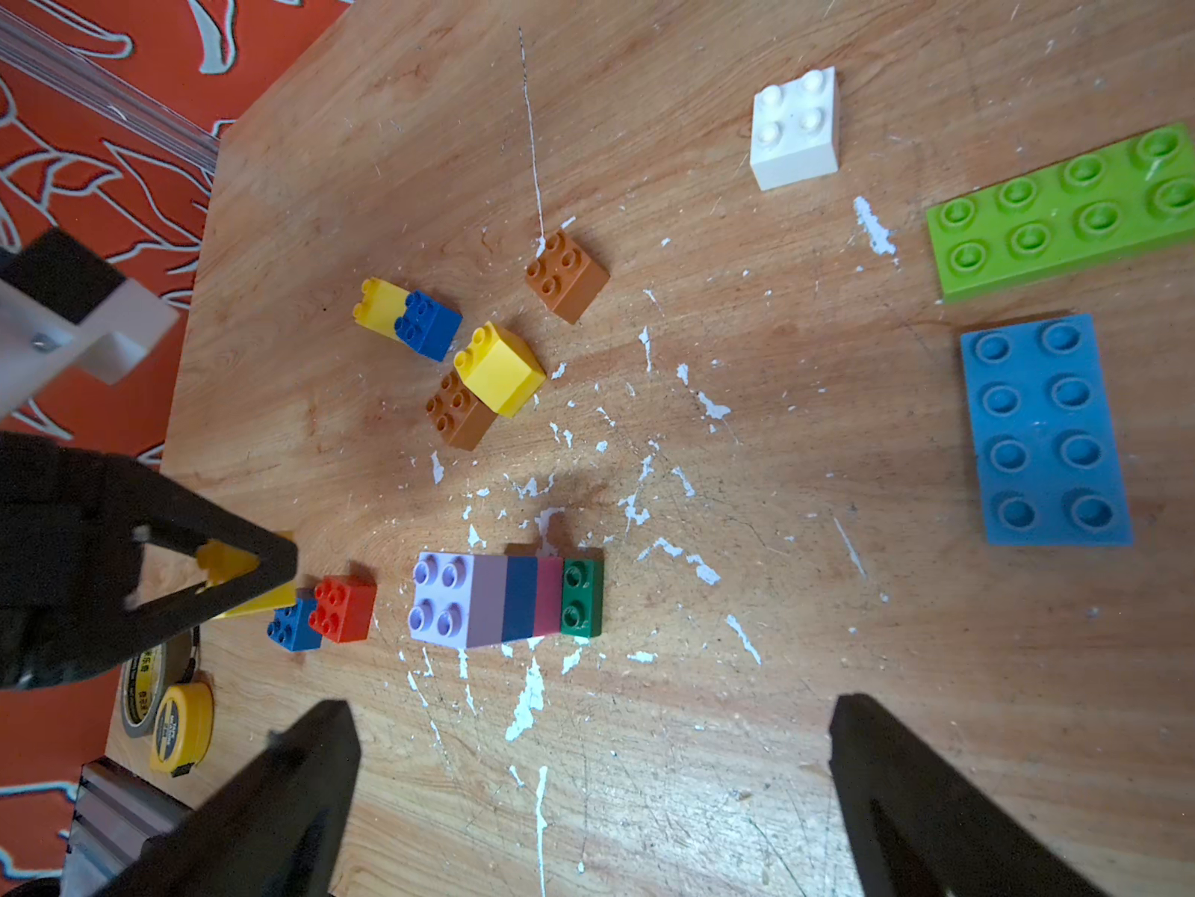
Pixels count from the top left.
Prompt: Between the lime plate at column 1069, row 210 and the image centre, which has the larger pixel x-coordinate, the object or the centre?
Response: the object

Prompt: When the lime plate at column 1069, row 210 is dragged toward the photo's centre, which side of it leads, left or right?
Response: left

